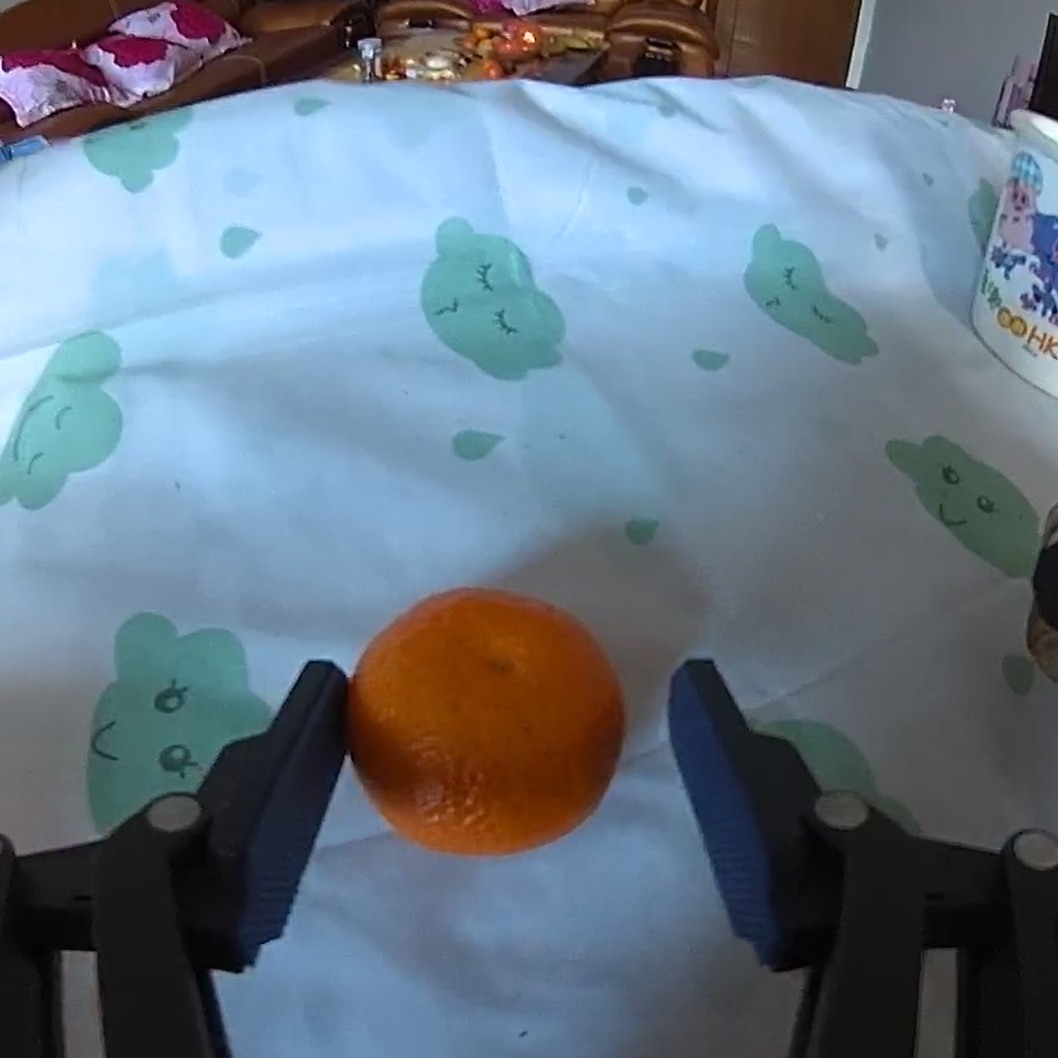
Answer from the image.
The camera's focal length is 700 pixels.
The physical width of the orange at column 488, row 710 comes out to 4.4 cm.
